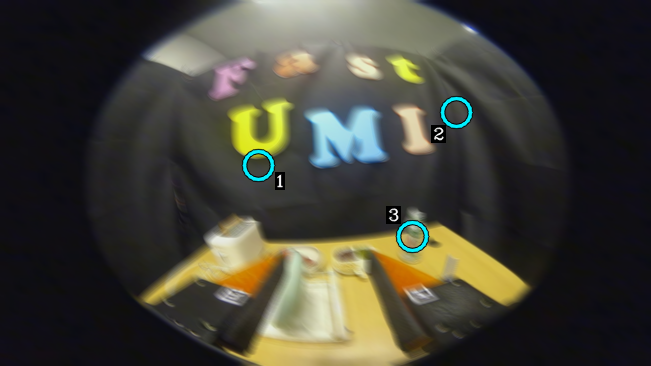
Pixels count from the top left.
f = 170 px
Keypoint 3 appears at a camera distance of 406 mm.
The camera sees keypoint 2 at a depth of 694 mm.
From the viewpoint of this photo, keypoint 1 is 742 mm away.
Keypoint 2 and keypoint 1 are 1208 mm apart.
